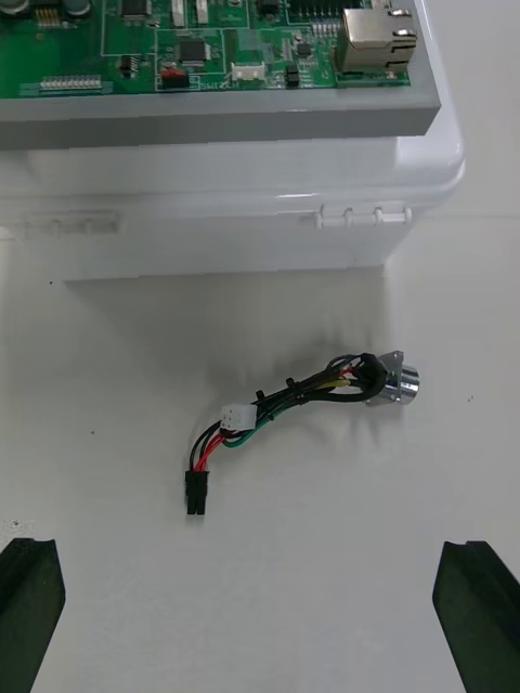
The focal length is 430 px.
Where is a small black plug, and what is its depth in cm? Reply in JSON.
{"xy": [195, 484], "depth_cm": 25.8}
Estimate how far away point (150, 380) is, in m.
0.28
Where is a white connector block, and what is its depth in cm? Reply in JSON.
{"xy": [230, 417], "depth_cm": 24.0}
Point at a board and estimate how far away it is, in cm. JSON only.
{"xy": [35, 54], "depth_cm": 15.9}
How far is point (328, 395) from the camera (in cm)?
25.6
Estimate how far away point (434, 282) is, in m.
0.31
